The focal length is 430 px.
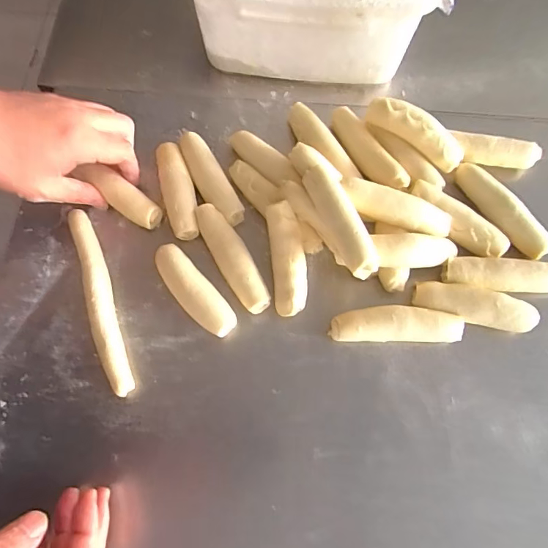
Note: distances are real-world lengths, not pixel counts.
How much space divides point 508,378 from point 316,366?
0.17 metres

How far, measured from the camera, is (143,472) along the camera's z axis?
349mm

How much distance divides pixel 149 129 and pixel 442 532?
459 mm

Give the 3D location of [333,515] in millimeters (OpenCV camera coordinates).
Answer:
(47, 192, 342)

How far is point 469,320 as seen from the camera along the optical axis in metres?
0.38

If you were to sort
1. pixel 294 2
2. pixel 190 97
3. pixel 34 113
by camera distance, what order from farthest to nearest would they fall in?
pixel 190 97 > pixel 294 2 > pixel 34 113

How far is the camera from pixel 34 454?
0.35 metres

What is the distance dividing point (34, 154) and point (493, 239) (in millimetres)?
399

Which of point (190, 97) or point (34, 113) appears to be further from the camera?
point (190, 97)

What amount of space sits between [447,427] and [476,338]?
82mm

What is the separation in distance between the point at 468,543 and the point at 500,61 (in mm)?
482

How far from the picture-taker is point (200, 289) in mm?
372

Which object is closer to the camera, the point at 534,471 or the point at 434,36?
the point at 534,471

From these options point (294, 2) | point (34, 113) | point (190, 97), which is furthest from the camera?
point (190, 97)

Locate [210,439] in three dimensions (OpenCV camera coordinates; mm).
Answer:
(-54, 140, 360)

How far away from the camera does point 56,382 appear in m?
0.37

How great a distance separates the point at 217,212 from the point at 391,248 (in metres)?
0.16

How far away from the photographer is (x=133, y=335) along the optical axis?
1.264 feet

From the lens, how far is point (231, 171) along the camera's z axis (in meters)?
0.43

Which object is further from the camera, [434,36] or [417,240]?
[434,36]

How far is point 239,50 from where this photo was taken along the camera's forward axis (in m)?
0.45

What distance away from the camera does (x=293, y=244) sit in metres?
0.38

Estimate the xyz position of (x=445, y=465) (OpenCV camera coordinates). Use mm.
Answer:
(139, 156, 356)
